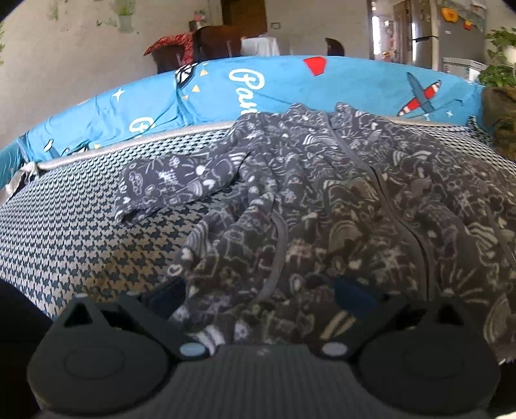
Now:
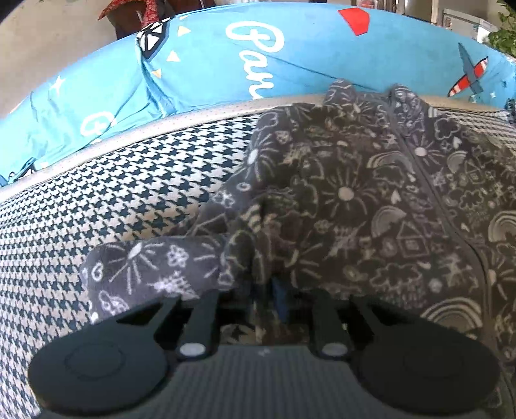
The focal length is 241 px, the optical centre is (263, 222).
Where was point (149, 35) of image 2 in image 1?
[183, 73]
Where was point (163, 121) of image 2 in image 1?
[185, 128]
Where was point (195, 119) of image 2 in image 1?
[204, 128]
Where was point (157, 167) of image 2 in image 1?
[176, 148]
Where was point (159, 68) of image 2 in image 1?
[187, 94]
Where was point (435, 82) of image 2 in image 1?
[383, 105]
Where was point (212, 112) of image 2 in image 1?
[215, 125]
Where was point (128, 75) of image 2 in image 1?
[167, 96]
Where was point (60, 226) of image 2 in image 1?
[105, 174]
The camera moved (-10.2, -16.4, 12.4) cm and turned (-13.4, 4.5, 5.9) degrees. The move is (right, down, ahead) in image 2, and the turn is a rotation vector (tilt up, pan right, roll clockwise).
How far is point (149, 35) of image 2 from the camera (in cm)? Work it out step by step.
Match in image 1: (183, 73)
Lens distortion: too large to triangulate
Estimated depth ≈ 25.3 cm
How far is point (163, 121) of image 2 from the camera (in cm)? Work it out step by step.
Match in image 1: (185, 128)
Lens distortion: too large to triangulate
Estimated depth ≈ 32.2 cm
